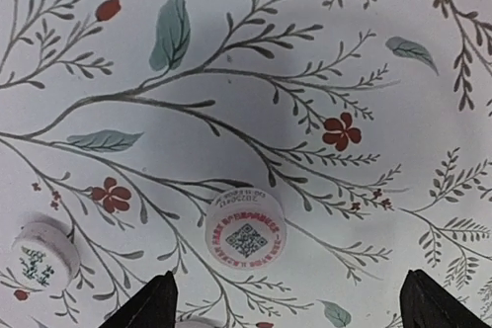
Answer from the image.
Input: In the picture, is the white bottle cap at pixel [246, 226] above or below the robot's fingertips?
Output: above
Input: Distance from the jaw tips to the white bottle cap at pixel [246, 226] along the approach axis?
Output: 23 millimetres
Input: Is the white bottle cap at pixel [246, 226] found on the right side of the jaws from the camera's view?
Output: no
